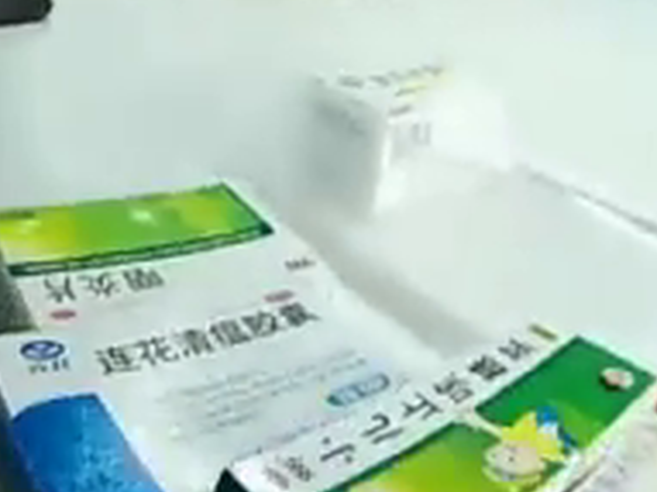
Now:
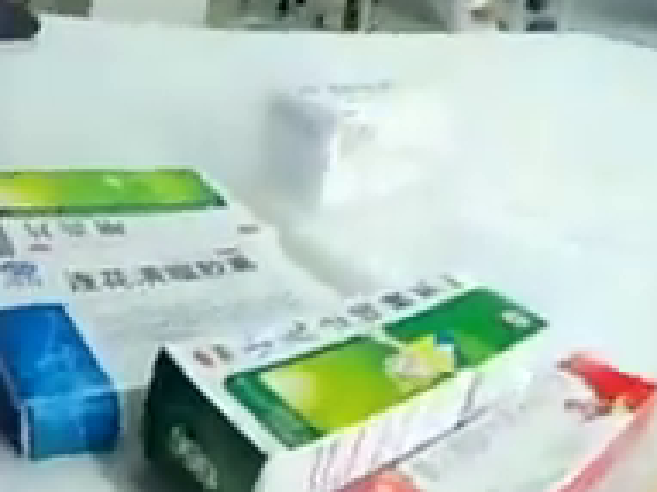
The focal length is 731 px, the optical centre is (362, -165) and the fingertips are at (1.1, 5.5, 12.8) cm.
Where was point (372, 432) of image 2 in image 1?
out of view
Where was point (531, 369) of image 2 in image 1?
[629, 424]
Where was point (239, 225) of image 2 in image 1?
[288, 260]
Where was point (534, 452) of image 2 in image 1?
out of view
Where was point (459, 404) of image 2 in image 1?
[561, 484]
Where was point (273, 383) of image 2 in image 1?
out of view
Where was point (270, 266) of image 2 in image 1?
[330, 316]
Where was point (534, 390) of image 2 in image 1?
[632, 445]
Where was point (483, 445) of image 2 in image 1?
out of view
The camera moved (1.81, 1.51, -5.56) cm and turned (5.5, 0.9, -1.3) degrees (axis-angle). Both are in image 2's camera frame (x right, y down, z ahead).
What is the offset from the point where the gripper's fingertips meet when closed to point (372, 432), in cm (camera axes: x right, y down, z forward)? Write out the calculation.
In image 1: out of view, so can't triangulate
Depth: about 14.1 cm
Right of the camera: about 0.2 cm
Down from the camera: about 15.4 cm
From the fingertips = (right, down, depth) - fingertips = (0.2, 15.4, 14.1) - (1.1, 5.5, 12.8) = (-0.9, 9.9, 1.3) cm
Between the fingers? no
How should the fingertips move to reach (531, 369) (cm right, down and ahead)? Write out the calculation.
In image 1: (629, 424)
Lens distortion: too large to triangulate
Depth: about 19.6 cm
Right of the camera: about 5.8 cm
Down from the camera: about 18.3 cm
From the fingertips = (right, down, depth) - fingertips = (5.8, 18.3, 19.6) - (1.1, 5.5, 12.8) = (4.7, 12.8, 6.8) cm
Between the fingers? no
